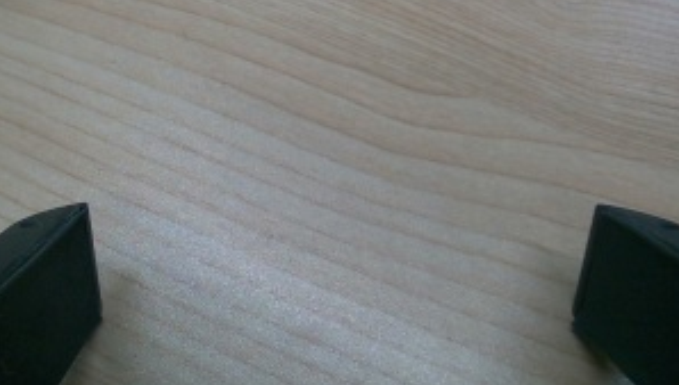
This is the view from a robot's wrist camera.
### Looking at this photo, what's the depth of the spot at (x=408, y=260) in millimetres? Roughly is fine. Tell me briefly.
Its depth is about 108 millimeters.

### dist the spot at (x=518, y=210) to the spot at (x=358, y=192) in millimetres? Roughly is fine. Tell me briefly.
About 36 millimeters apart.

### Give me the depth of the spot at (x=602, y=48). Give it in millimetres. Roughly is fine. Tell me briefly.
About 137 millimeters.

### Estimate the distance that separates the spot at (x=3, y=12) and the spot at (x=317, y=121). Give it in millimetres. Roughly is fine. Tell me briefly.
It's about 94 millimeters.

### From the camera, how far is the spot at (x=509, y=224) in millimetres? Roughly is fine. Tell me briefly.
I'd say 114 millimeters.

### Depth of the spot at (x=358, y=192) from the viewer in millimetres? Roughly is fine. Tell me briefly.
Estimated at 114 millimeters.

